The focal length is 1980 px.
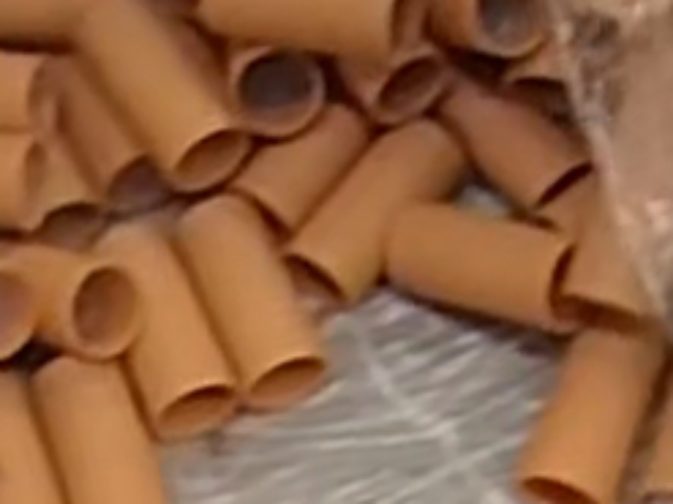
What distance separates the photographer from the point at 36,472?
0.42m

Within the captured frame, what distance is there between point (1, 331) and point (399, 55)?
10.5 cm

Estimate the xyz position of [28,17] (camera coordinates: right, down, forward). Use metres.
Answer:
(-0.070, -0.053, 0.451)

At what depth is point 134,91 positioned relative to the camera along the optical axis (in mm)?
446

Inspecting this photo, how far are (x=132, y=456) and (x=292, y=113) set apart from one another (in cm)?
8.7

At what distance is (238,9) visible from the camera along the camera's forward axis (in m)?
0.43

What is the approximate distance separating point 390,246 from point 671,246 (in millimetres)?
73

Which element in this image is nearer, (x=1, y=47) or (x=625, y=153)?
(x=625, y=153)

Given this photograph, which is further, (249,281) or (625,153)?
(249,281)

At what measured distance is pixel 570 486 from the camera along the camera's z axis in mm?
411

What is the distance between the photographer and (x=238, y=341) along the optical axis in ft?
1.42

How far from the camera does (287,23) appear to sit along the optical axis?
1.405ft

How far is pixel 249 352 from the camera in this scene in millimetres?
431

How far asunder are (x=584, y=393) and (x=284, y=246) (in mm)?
76

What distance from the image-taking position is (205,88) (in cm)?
43.9

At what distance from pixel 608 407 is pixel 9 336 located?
0.418 ft

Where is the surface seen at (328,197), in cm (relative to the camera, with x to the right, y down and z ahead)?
(-0.2, -1.2, 44.9)

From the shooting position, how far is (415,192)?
1.481ft

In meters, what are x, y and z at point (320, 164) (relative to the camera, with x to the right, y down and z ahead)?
(-0.004, -0.020, 0.450)

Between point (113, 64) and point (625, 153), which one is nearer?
point (625, 153)

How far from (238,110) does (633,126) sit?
0.09 meters
